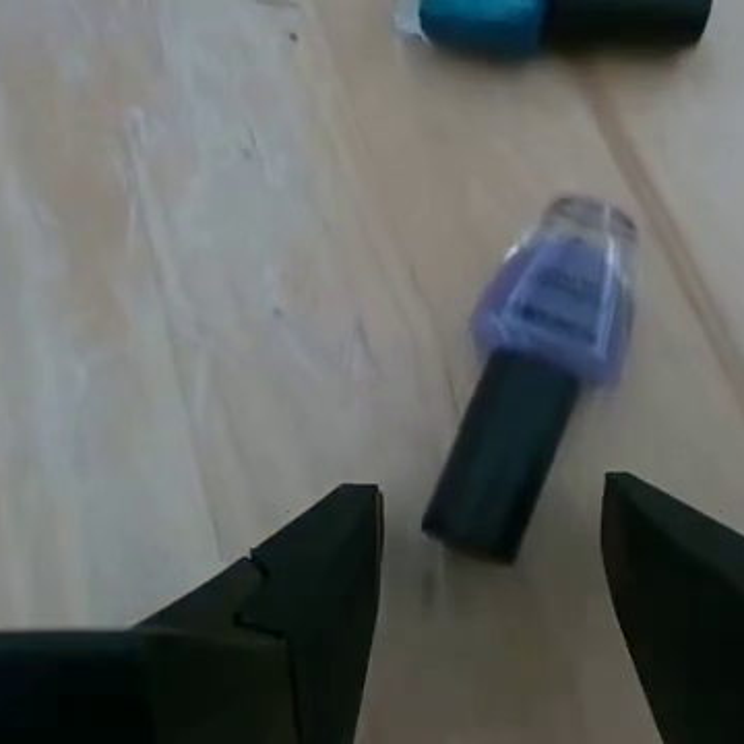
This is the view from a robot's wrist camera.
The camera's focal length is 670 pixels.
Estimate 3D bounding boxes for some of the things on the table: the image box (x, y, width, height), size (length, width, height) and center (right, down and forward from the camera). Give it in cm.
1. purple nail polish bottle: [424, 196, 213, 366], [7.1, 2.5, 1.7], [2.9, -0.3, 11.3] cm

